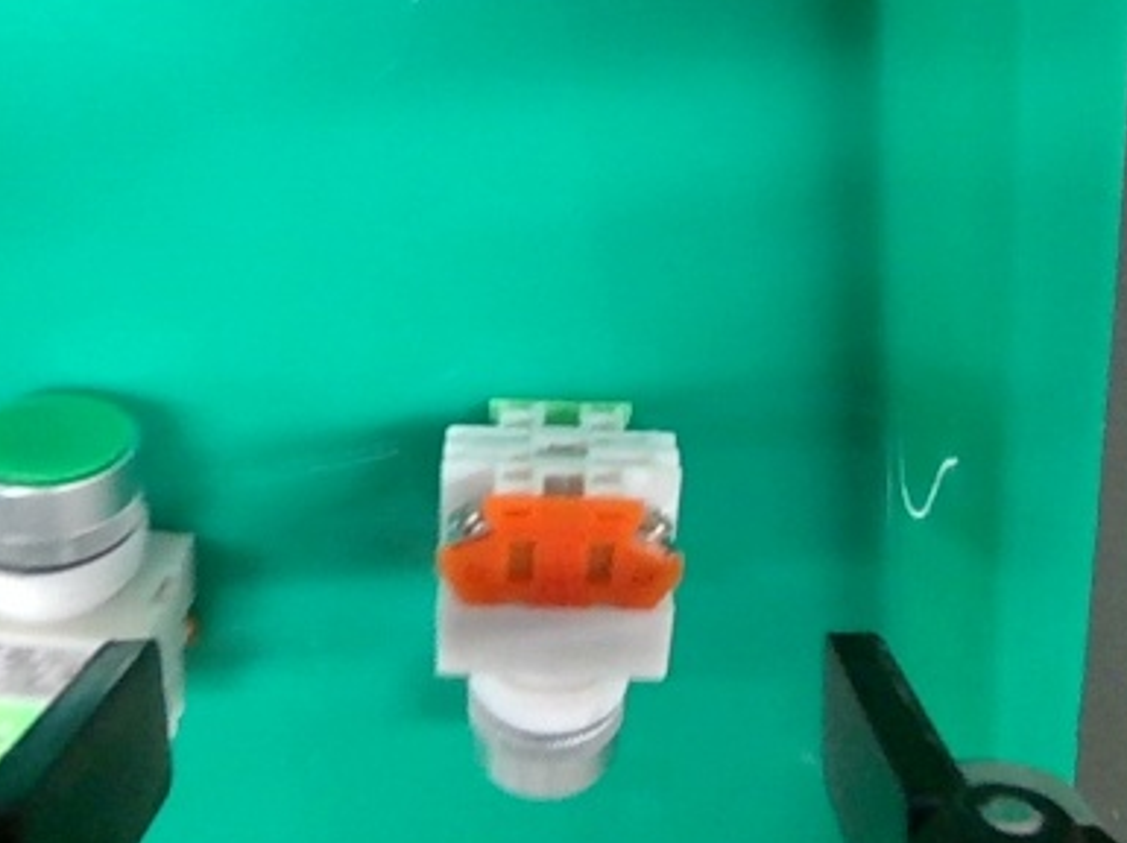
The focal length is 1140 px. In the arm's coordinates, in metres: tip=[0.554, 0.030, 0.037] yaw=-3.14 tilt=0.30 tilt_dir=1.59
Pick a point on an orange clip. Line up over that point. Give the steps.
Orange clip: pixel (557, 551)
Going straight down, the gripper lands at: (505, 630)
Gap right in the image ≈ 0.008 m
Gap up in the image ≈ 0.015 m
Image right, in the arm's axes = (cos(yaw), sin(yaw)) = (cos(-3.14), sin(-3.14)) = (-1.000, -0.002)
Image up, in the arm's axes = (-sin(yaw), cos(yaw)) = (0.002, -1.000)
Move = gap right × image right + gap up × image up = 0.008 × (-1.000, -0.002) + 0.015 × (0.002, -1.000) = (-0.008, -0.015) m
New position = tip + move = (0.554, 0.030) + (-0.008, -0.015) = (0.546, 0.015) m
Distance to move = √((-0.008)² + (-0.015)²) = 0.017 m
Lined up before moving (within 0.02 m)? 0.017 < 0.02, so yes
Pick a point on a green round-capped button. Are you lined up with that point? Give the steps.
Green round-capped button: pixel (45, 440)
Going straight down, the gripper lands at: (505, 630)
Gap right in the image ≈ -0.075 m
Gap up in the image ≈ 0.028 m
Image right, in the arm's axes = (cos(yaw), sin(yaw)) = (cos(-3.14), sin(-3.14)) = (-1.000, -0.002)
Image up, in the arm's axes = (-sin(yaw), cos(yaw)) = (0.002, -1.000)
Move = gap right × image right + gap up × image up = -0.075 × (-1.000, -0.002) + 0.028 × (0.002, -1.000) = (0.075, -0.028) m
New position = tip + move = (0.554, 0.030) + (0.075, -0.028) = (0.629, 0.002) m
Distance to move = √(0.075² + (-0.028)²) = 0.080 m
Lined up (within 0.02 m)? 0.080 ≥ 0.02, so no
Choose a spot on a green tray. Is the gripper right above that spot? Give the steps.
Green tray: pixel (311, 30)
Going straight down, the gripper lands at: (505, 630)
Gap right in the image ≈ -0.027 m
Gap up in the image ≈ 0.092 m
Image right, in the arm's axes = (cos(yaw), sin(yaw)) = (cos(-3.14), sin(-3.14)) = (-1.000, -0.002)
Image up, in the arm's axes = (-sin(yaw), cos(yaw)) = (0.002, -1.000)
Move = gap right × image right + gap up × image up = -0.027 × (-1.000, -0.002) + 0.092 × (0.002, -1.000) = (0.027, -0.092) m
New position = tip + move = (0.554, 0.030) + (0.027, -0.092) = (0.581, -0.062) m
Distance to move = √(0.027² + (-0.092)²) = 0.096 m
Lined up (within 0.02 m)? 0.096 ≥ 0.02, so no
